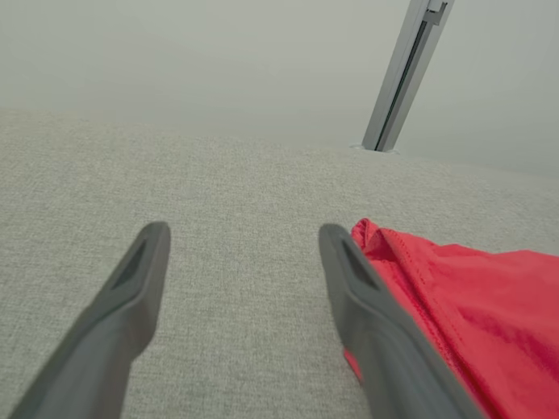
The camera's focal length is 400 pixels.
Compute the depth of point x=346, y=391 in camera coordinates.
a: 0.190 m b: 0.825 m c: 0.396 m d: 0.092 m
a
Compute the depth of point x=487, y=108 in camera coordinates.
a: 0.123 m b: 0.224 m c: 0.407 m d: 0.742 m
d
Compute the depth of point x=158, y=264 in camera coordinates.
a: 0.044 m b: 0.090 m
b
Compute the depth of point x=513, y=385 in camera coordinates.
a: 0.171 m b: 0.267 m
a
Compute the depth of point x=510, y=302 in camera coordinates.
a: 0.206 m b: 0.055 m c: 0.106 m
a
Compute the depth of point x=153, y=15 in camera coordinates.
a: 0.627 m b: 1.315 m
a
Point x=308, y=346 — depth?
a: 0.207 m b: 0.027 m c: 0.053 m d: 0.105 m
a
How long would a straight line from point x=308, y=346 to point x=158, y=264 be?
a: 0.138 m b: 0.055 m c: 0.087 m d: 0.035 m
a
